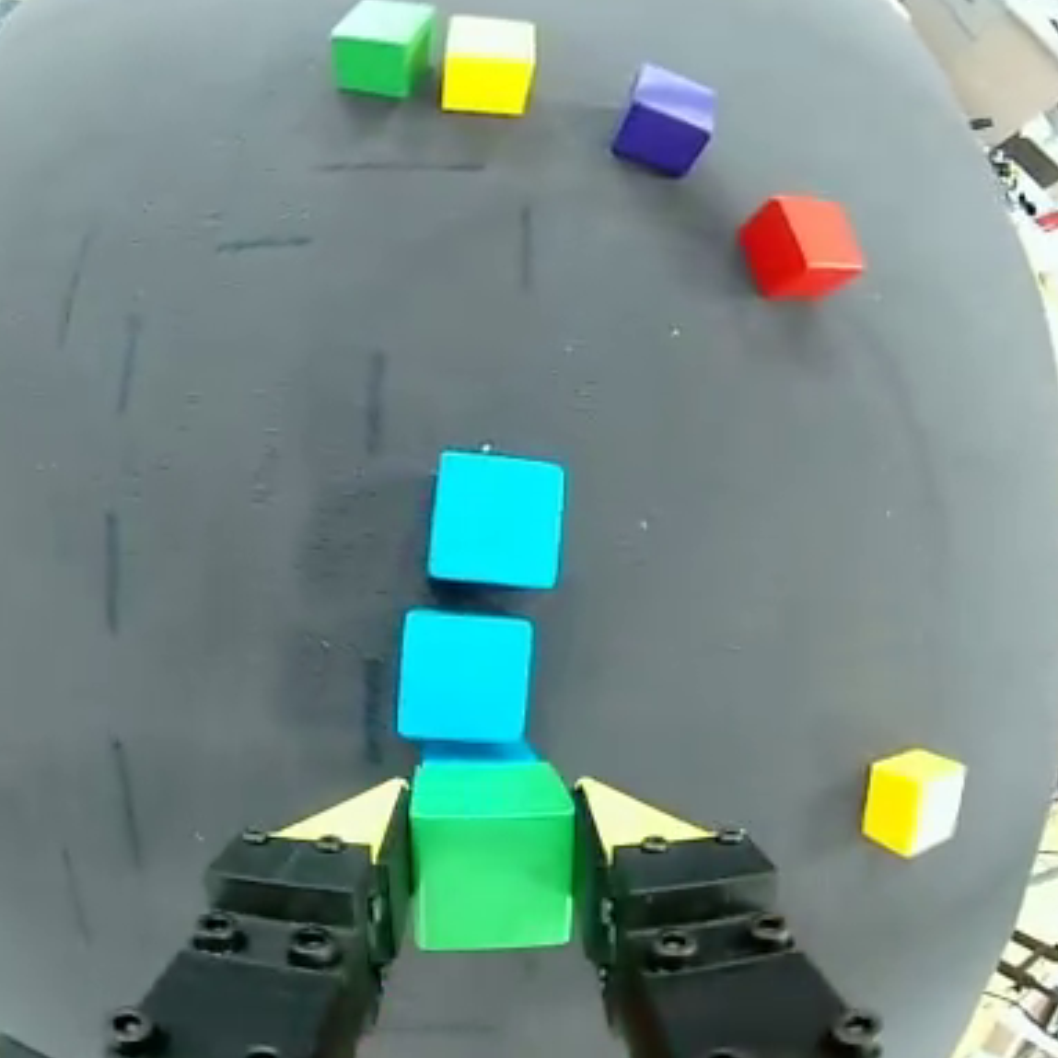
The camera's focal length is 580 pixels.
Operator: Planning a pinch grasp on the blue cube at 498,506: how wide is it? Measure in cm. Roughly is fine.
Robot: 3
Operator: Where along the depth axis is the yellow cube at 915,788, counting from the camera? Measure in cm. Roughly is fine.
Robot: 15
